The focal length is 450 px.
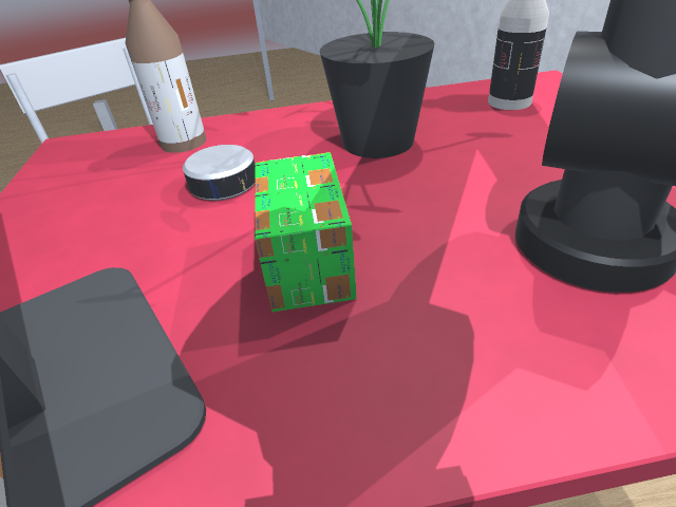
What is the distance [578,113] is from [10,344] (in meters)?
0.422

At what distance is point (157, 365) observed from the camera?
33.1cm

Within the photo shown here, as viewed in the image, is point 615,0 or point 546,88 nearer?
point 615,0

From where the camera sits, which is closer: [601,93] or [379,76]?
[601,93]

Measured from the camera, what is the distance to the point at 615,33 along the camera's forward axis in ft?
0.986

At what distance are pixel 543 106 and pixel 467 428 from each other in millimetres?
562

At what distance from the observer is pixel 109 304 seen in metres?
0.388

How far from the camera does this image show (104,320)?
37.3 cm

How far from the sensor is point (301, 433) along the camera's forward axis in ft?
0.957

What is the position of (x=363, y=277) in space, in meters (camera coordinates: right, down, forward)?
(0.023, 0.022, 0.406)

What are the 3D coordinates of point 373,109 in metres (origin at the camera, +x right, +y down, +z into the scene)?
(0.042, -0.171, 0.532)

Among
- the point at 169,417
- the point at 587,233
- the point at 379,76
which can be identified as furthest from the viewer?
the point at 379,76

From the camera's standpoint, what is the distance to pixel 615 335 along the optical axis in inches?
13.17

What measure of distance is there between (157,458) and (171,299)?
156mm

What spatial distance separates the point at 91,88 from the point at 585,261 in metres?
1.776

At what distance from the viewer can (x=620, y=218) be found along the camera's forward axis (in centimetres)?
35.3

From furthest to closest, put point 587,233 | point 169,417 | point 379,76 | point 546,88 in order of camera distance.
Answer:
1. point 546,88
2. point 379,76
3. point 587,233
4. point 169,417

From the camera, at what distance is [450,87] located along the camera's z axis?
768 millimetres

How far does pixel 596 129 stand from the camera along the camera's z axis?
31.2cm

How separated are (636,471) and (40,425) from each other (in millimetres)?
380

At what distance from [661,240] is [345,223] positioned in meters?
0.257

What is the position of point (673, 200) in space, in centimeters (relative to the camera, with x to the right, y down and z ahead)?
(34.7, -5.5, 46.3)

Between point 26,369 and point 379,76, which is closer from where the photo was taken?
point 26,369
